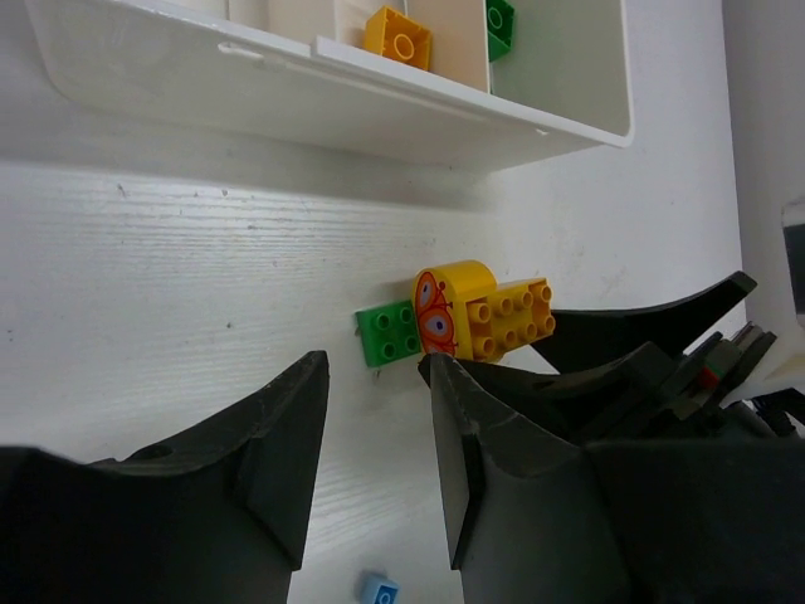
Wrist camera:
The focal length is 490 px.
Question: Can the hand, opened 5 cm, get around the green brick at <390, 336>? Reply YES or NO.
Answer: YES

Question: If I'm looking through this camera, how far away is the yellow-orange lego at <471, 317>? I need it in centimetres. Leave out the unit.
Answer: 23.5

